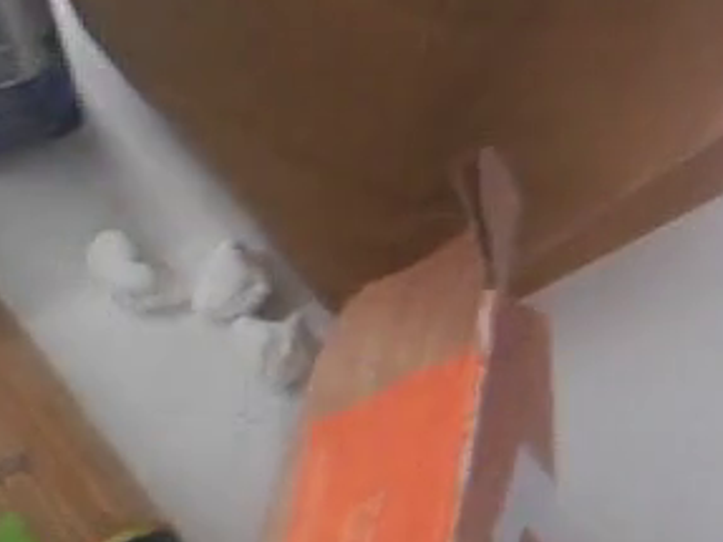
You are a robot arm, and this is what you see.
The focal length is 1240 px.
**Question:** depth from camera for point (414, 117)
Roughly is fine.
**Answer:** 26 centimeters

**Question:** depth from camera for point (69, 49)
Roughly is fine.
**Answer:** 41 centimeters

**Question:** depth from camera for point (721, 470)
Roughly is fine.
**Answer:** 35 centimeters

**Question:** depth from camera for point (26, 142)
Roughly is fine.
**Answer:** 39 centimeters

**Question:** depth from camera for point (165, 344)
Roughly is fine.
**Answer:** 36 centimeters

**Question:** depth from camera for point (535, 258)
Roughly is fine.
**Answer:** 34 centimeters

